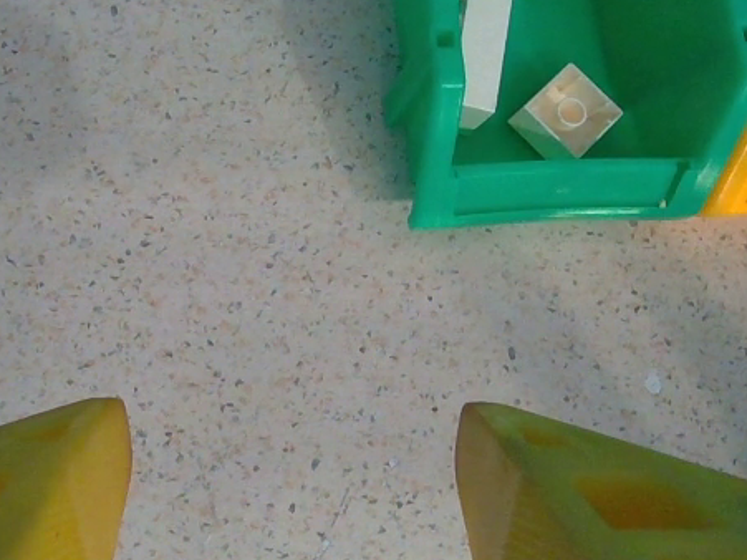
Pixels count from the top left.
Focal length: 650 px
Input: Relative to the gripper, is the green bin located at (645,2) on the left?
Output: No
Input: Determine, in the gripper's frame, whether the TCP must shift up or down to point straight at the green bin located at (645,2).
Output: up
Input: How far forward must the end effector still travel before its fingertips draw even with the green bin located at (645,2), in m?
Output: 0.222
